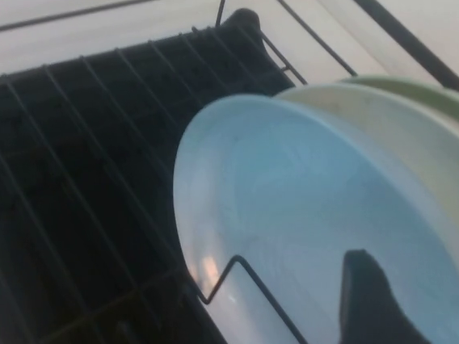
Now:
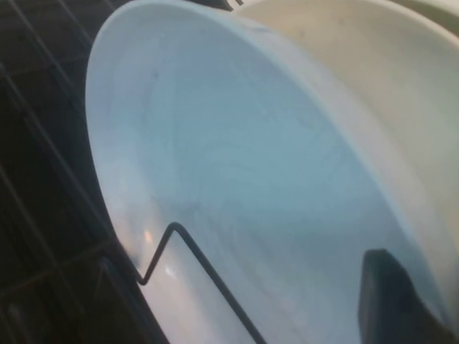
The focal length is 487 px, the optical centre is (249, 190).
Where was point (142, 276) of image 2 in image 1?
[206, 297]
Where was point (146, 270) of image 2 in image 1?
[210, 293]
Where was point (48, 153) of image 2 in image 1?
[123, 192]
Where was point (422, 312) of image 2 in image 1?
on the gripper
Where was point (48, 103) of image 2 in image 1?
[121, 149]
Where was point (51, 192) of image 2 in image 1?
[126, 226]
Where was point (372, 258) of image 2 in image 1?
on the gripper
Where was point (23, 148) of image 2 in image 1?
[103, 188]
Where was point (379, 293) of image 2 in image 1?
on the gripper
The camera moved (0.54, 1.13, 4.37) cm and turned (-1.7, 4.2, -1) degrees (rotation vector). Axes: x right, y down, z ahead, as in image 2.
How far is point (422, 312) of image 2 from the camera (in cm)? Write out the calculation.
Match in image 1: it moves with the camera, so can't triangulate
Estimated depth ≈ 8.3 cm
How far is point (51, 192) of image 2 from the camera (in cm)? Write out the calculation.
Match in image 1: (126, 226)
Lens distortion: small
Corrected for the turn = (126, 226) rotated by (1.7, -4.2, 1) degrees = (87, 210)
Disparity in x = 87 - 51 = 36 px
Pixels from centre = 87 - 249 = -162 px
Depth = (focal length · move right - pixels from centre · move ahead) / disparity = (487 · 0.54 - (-162) · 4.37) / 36 = (262.98 - (-707.94)) / 36 = 970.92 / 36 = 27.0 cm
